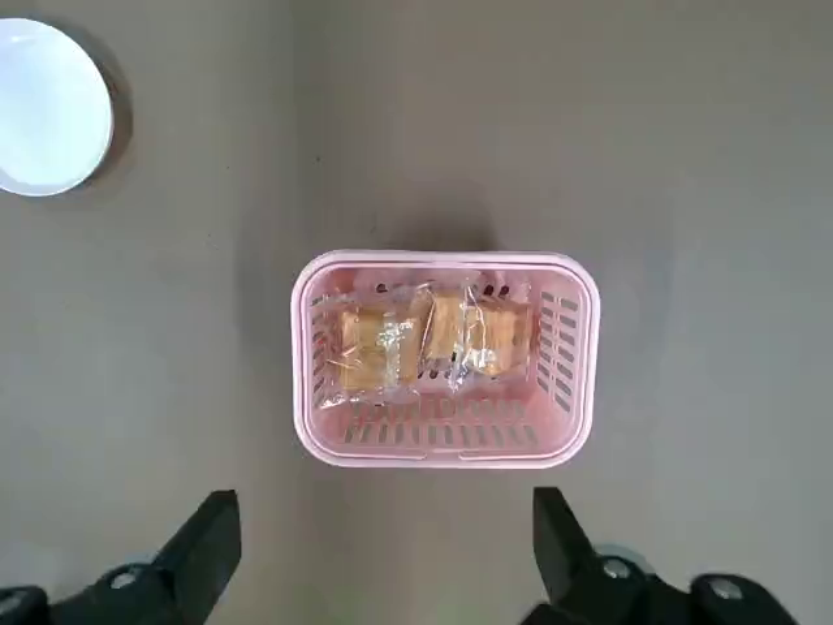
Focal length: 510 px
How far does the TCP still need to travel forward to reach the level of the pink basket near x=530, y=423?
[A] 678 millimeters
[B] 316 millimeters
B

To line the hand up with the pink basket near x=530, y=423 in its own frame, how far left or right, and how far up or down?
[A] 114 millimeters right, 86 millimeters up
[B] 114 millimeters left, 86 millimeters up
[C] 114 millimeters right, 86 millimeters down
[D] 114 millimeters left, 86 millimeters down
C

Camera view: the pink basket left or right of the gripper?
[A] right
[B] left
A

